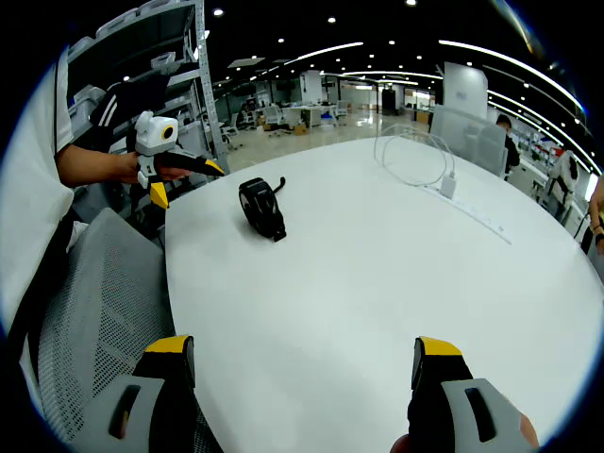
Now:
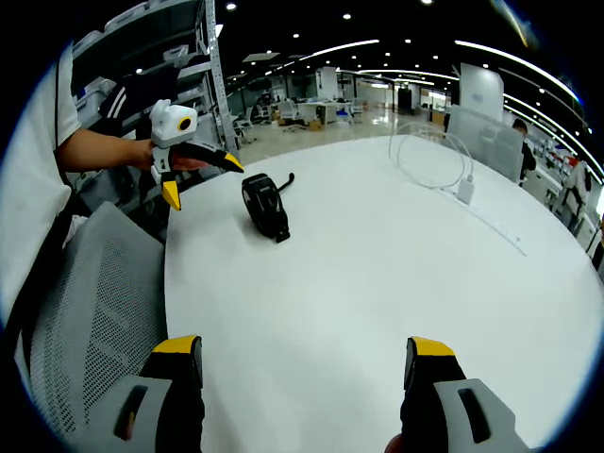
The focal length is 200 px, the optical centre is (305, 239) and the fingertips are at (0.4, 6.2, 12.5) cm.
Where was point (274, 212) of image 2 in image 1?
[271, 214]
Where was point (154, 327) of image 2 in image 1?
[160, 330]
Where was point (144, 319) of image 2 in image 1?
[150, 322]
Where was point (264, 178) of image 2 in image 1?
[261, 182]
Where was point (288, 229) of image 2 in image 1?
[284, 228]
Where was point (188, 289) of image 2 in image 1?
[189, 291]
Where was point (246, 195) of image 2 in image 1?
[244, 199]
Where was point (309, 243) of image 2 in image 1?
[304, 243]
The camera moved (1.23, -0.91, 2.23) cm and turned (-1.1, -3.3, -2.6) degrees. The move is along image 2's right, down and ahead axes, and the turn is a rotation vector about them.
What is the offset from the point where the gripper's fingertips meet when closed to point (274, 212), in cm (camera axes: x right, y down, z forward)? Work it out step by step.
Same point in image 1: (271, 214)
Lens distortion: small
Corrected for the turn = (271, 214) rotated by (1.1, 3.3, 2.6) degrees = (284, 209)
Disparity in x = 284 - 274 = 10 px
Pixels from centre = 284 - 305 = -21 px
Depth = (focal length · move right - pixels from centre · move ahead) / disparity = (200 · 1.23 - (-21) · 2.23) / 10 = (246 - (-46.83)) / 10 = 292.83 / 10 = 29.3 cm
Right of the camera = (x - centre x) · depth / focal length = (274 - 305) · 29.3 / 200 = -4.5 cm
Down from the camera = (y - centre y) · depth / focal length = (212 - 239) · 29.3 / 200 = -4.0 cm
Offset = (right, down, depth) - fingertips = (-4.5, -4.0, 29.3) - (0.4, 6.2, 12.5) = (-4.9, -10.2, 16.8) cm
If I closed now, would that point be between the fingertips? no
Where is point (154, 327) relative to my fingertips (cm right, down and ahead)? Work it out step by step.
Same point in image 1: (160, 330)
Lens distortion: too large to triangulate
Estimated depth ≈ 20.6 cm
Right of the camera ≈ -21.7 cm
Down from the camera ≈ 12.6 cm
Offset = (right, down, depth) - fingertips = (-21.7, 12.6, 20.6) - (0.4, 6.2, 12.5) = (-22.1, 6.4, 8.1) cm
If I closed now, would that point be between the fingertips? no
